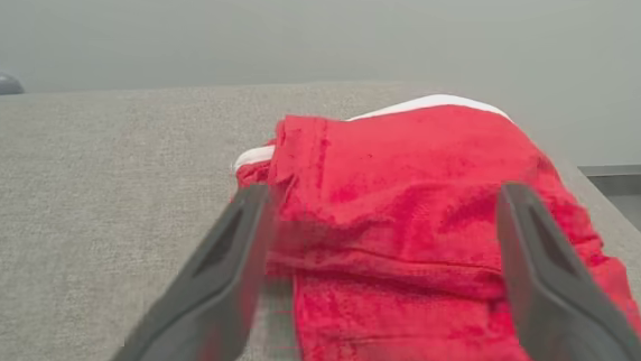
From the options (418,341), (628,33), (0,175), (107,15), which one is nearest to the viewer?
(418,341)

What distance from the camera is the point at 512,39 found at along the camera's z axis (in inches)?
27.86

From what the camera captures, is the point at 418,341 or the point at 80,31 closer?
the point at 418,341

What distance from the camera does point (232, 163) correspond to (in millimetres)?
303

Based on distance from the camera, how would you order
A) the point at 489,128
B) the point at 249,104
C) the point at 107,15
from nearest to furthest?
the point at 489,128
the point at 249,104
the point at 107,15

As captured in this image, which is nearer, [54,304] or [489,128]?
[54,304]

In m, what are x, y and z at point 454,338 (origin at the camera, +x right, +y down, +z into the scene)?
(0.041, 0.048, 0.168)

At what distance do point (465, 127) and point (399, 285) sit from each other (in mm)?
103

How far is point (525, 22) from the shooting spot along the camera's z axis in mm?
693

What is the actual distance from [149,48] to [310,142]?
52.0 cm

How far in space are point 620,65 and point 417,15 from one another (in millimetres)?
319

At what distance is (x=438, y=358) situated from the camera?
0.542 ft

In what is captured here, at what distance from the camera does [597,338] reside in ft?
0.235

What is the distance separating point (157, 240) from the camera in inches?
9.69

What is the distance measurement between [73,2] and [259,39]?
0.678ft

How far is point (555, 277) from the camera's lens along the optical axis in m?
0.081

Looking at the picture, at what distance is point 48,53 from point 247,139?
1.466 ft

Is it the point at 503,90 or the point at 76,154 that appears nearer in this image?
the point at 76,154

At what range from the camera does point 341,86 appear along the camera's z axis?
0.402m

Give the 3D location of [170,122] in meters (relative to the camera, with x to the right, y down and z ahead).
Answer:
(-0.090, -0.036, 0.344)

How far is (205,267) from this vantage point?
88 millimetres

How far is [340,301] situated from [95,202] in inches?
5.67

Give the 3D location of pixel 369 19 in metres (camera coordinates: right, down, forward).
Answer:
(0.060, -0.200, 0.674)
